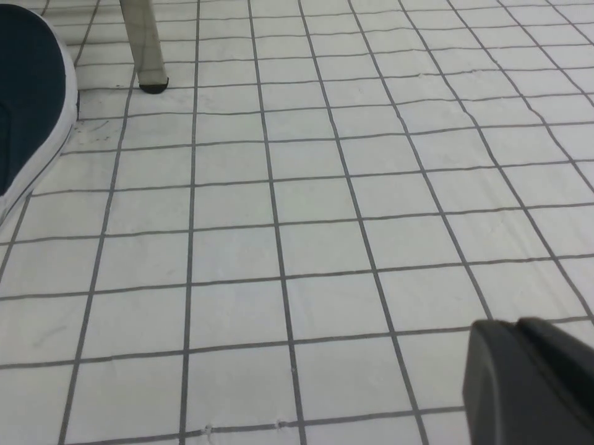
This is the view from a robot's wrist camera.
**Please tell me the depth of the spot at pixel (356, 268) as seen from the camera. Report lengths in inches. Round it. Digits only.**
10

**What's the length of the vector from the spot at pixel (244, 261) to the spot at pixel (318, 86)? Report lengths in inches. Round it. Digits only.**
7

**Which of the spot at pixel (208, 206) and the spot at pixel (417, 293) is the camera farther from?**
spot at pixel (208, 206)

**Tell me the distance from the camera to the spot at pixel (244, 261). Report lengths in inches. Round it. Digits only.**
10

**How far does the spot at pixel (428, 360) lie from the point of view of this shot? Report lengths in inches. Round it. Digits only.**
9

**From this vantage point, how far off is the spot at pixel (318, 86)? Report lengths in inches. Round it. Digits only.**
15

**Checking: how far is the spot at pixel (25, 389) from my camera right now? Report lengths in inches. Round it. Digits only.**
8

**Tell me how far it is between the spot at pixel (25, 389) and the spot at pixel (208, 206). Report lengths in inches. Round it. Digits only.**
5

